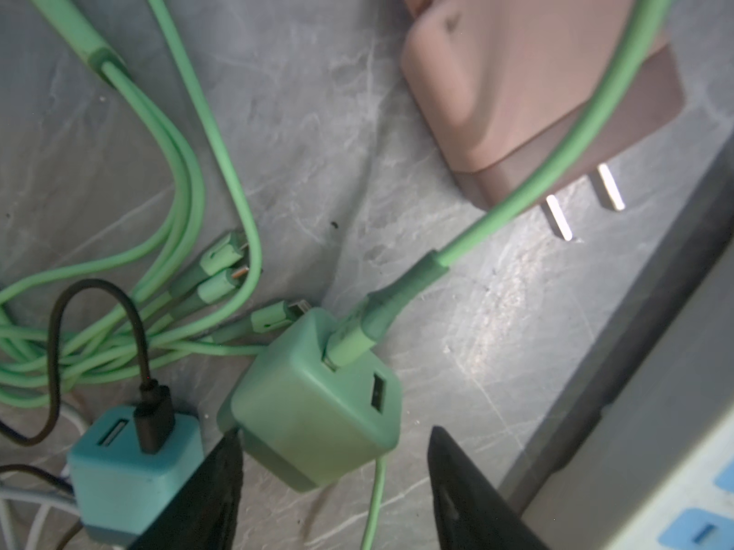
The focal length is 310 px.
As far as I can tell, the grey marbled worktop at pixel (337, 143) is 9.3 cm from the camera.
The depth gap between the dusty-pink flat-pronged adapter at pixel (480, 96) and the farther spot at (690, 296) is 4.3 cm.
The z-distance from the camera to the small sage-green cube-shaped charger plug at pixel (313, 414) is 8.1 cm.
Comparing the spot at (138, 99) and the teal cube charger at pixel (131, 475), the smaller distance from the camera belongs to the spot at (138, 99).
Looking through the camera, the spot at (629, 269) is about 10.6 cm away.
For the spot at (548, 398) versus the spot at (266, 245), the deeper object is the spot at (548, 398).
